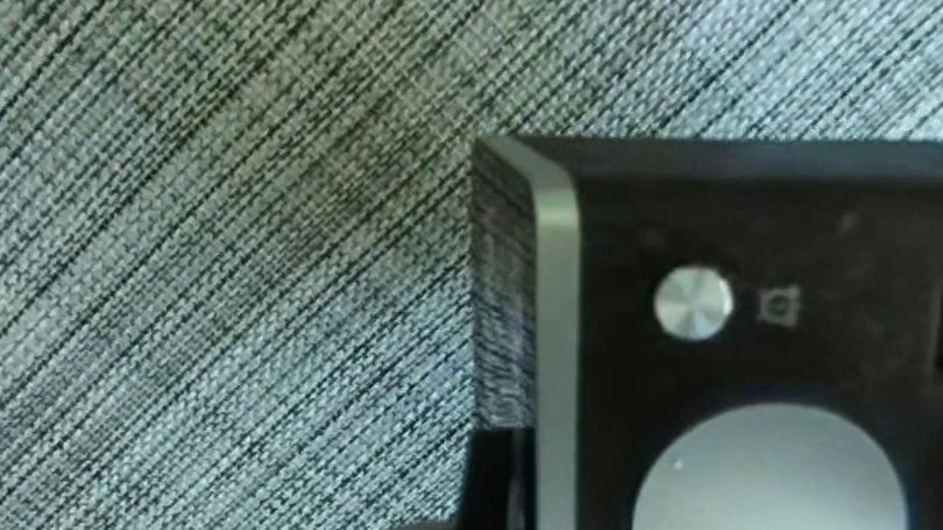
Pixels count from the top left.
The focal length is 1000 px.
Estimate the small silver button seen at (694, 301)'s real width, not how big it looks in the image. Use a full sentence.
Width-wise, the small silver button seen at (694, 301) comes in at 1.1 centimetres.
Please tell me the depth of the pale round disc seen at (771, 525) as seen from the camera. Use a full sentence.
The pale round disc seen at (771, 525) lies at roughly 14.4 centimetres from the camera.
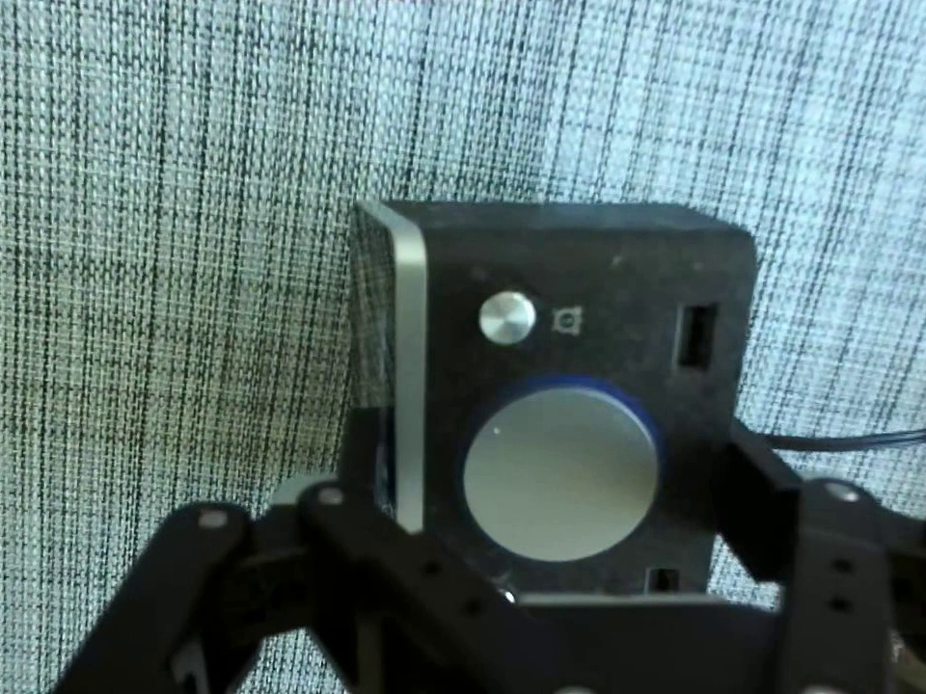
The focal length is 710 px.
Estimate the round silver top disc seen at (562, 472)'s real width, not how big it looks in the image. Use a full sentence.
Width-wise, the round silver top disc seen at (562, 472) comes in at 3.8 centimetres.
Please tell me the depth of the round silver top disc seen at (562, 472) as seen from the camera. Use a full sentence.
The round silver top disc seen at (562, 472) lies at roughly 14.3 centimetres from the camera.
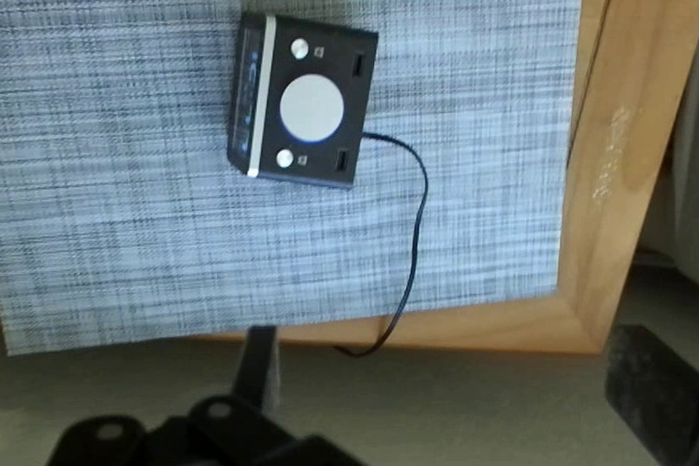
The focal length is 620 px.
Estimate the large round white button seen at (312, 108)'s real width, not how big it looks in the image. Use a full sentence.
Width-wise, the large round white button seen at (312, 108) comes in at 4.1 centimetres.
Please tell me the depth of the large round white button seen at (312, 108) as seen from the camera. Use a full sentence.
The large round white button seen at (312, 108) lies at roughly 38.2 centimetres from the camera.
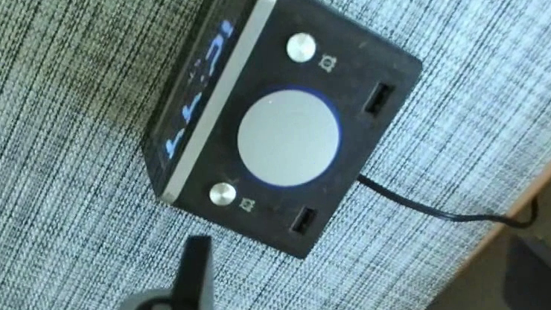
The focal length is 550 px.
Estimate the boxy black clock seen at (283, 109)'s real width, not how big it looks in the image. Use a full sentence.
Width-wise, the boxy black clock seen at (283, 109) comes in at 9.3 centimetres.
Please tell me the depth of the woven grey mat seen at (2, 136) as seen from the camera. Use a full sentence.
The woven grey mat seen at (2, 136) lies at roughly 26.6 centimetres from the camera.
